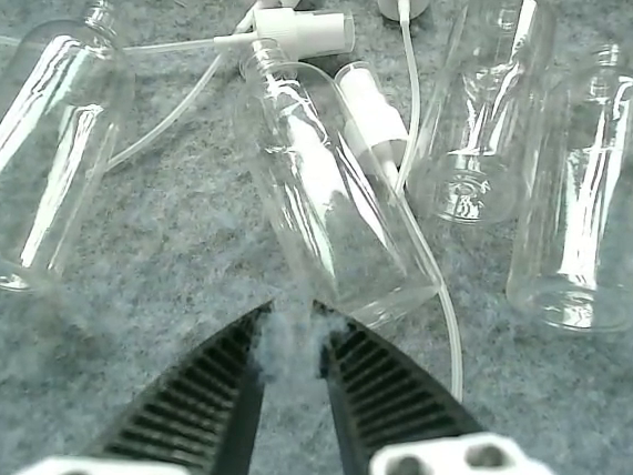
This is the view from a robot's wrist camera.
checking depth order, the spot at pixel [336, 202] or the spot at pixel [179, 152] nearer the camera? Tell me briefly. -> The spot at pixel [336, 202] is in front.
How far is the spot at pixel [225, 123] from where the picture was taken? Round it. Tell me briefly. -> It's roughly 21 cm from the lens.
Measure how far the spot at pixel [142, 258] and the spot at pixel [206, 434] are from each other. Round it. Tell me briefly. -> About 11 cm.
